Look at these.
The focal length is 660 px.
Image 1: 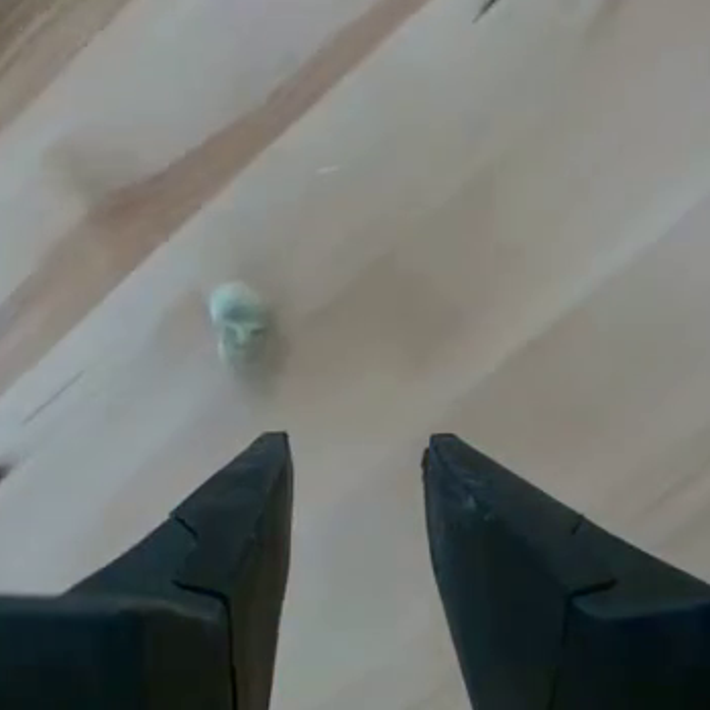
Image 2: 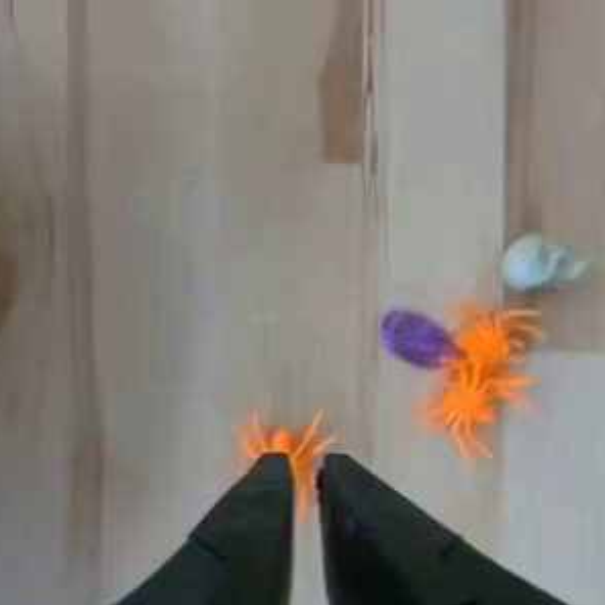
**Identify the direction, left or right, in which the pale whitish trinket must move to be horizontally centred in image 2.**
Left

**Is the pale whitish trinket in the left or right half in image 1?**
Left

